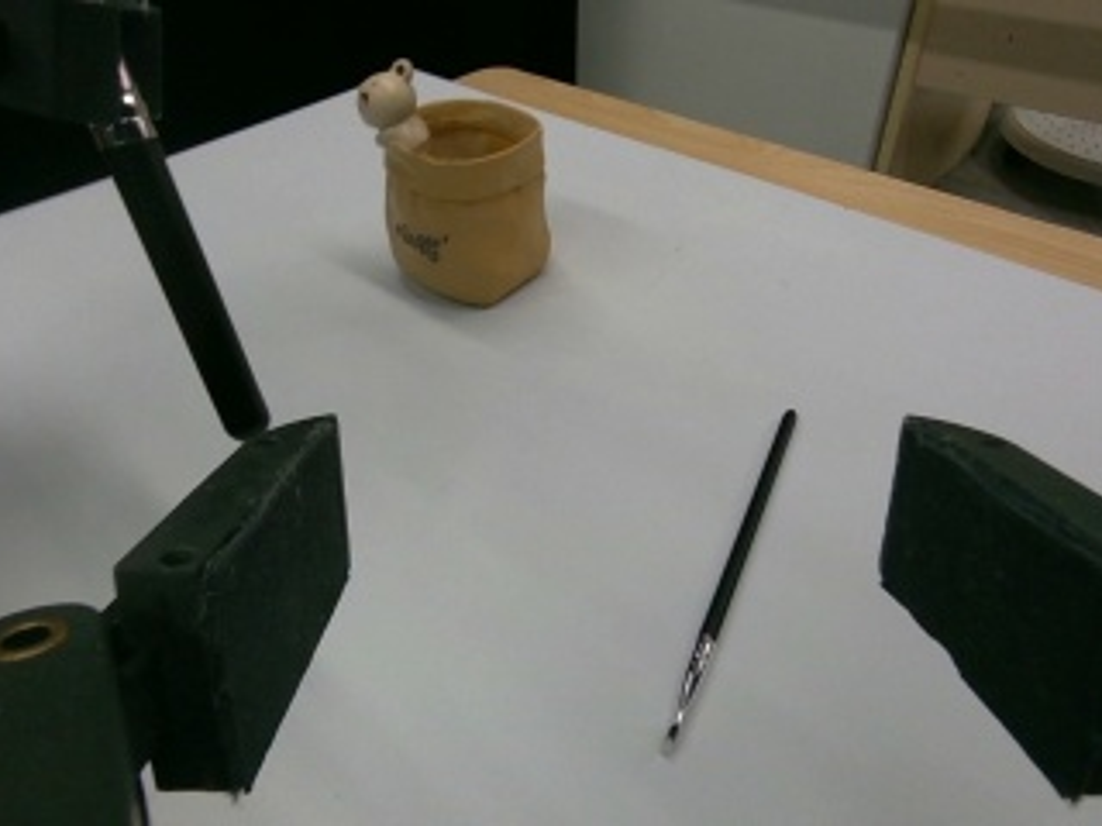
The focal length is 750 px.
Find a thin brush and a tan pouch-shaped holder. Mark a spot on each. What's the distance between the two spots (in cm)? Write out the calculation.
Thin brush: pixel (735, 576), depth ≈ 24.8 cm
Tan pouch-shaped holder: pixel (466, 204), depth ≈ 33.7 cm
Offset across the image ≈ 17.8 cm
Depth offset = 33.7 − 24.8 = 8.9 cm
Total distance = √(offset across the image² + depth offset²) = √(17.8² + 8.9²) = 19.9 cm
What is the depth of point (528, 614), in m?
0.244
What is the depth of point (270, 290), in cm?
39.7
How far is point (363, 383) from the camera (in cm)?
33.5
